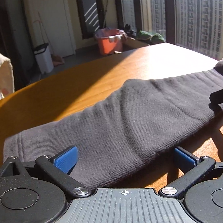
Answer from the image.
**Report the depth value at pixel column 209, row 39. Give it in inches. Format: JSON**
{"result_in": 40}

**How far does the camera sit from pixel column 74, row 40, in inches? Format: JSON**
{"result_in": 87}

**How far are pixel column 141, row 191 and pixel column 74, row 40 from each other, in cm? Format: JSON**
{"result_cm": 254}

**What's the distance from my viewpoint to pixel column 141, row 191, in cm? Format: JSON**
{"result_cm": 6}

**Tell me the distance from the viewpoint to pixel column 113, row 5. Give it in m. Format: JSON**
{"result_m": 2.09}

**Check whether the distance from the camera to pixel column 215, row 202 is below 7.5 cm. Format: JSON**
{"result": true}

